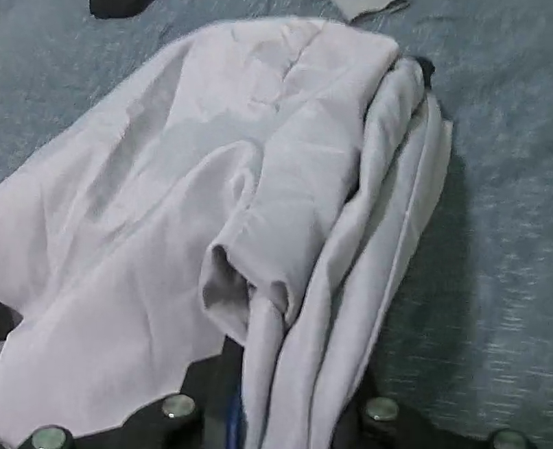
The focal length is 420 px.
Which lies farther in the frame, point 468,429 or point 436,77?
point 436,77

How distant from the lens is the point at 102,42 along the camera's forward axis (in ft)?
1.677

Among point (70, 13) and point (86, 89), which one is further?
point (70, 13)

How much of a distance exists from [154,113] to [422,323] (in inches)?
8.64

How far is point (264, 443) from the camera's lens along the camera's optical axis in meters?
0.086

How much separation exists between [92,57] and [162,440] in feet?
1.801

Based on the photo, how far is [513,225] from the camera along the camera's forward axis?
0.294m

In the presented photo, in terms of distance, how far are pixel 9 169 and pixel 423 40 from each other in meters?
0.494

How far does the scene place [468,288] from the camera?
278 mm

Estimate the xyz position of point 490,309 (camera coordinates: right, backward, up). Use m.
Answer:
(0.153, -0.273, -0.061)

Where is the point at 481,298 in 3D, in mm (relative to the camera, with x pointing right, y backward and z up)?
(146, -276, -53)

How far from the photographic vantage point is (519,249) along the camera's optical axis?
28.4 centimetres

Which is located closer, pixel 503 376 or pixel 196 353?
pixel 196 353

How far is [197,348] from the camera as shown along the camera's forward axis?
0.143m

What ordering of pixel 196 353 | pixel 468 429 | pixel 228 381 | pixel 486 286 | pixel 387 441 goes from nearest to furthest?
pixel 387 441, pixel 228 381, pixel 196 353, pixel 468 429, pixel 486 286

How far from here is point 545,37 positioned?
35.9 centimetres

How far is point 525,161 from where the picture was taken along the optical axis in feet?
1.022

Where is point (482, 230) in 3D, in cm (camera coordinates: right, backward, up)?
(15.8, -30.0, -0.5)

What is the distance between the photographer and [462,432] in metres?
0.230

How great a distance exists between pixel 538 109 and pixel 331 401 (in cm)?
36.1

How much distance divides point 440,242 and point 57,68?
536 millimetres

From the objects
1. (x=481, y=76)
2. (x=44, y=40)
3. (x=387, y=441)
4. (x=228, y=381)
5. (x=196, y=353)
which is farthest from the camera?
(x=44, y=40)

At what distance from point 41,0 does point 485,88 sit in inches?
31.86
